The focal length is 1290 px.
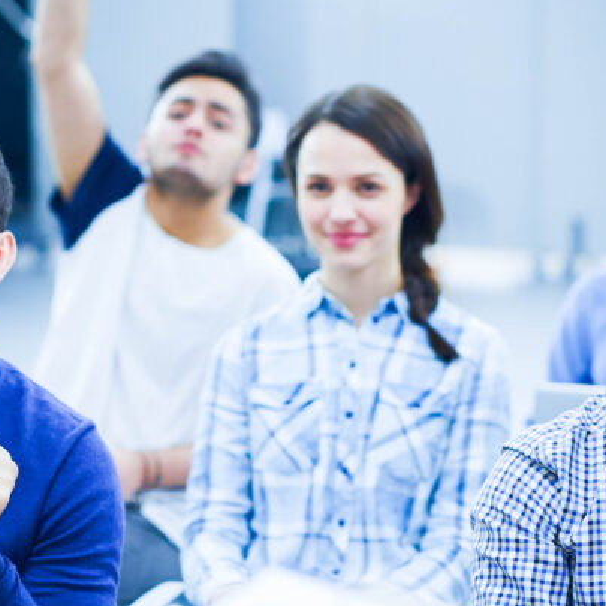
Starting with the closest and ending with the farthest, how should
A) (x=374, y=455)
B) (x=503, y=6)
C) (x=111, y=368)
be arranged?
(x=374, y=455), (x=111, y=368), (x=503, y=6)

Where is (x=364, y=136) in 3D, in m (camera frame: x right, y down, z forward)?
(0.11, -0.29, 2.31)

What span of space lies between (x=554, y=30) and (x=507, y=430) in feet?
16.1

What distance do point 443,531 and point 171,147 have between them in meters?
1.11

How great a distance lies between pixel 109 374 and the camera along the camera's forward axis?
254cm

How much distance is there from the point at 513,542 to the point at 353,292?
2.57ft

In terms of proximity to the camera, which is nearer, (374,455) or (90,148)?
(374,455)

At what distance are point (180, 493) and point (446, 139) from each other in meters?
4.62

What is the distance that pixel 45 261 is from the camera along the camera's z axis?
719 cm

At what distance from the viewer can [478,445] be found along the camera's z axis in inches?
83.5

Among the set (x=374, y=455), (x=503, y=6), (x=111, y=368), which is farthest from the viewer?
(x=503, y=6)

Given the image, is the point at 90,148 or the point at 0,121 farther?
the point at 0,121

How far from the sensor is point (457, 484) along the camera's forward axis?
2109mm

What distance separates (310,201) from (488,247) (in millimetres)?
4711

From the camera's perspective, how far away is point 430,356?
2.20m

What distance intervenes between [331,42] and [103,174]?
14.2 ft

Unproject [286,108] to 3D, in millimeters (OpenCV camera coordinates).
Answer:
(-88, -1030, 6896)

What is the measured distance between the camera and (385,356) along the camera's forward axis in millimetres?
2201

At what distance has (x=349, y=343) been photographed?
7.29 ft

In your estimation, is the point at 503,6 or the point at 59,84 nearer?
the point at 59,84

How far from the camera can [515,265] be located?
7.44 meters

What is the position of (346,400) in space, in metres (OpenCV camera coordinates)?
(0.07, 0.16, 2.17)

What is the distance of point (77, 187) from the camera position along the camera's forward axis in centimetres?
268
